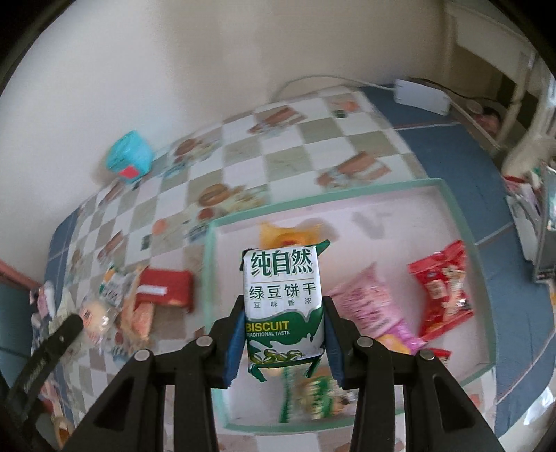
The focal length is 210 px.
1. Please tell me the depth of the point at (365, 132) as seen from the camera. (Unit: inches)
11.4 in or so.
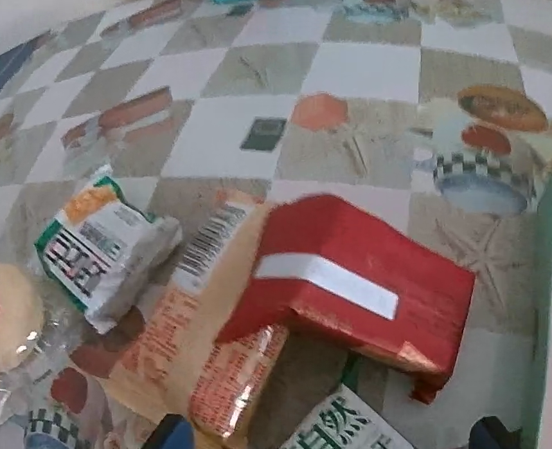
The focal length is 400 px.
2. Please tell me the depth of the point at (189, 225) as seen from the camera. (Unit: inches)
7.6 in or so.
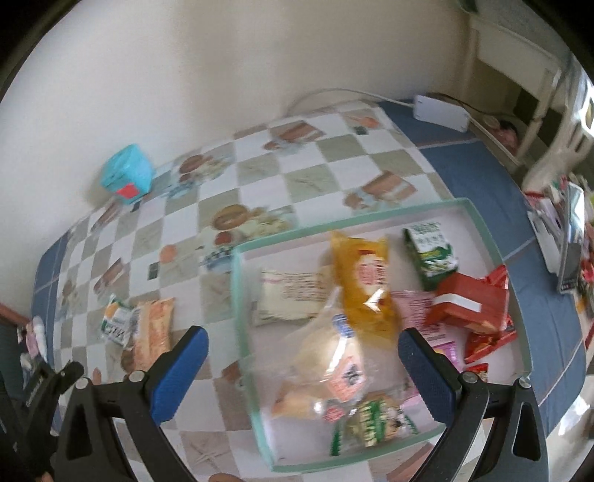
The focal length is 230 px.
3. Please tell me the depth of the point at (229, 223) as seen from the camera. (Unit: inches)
11.3 in or so.
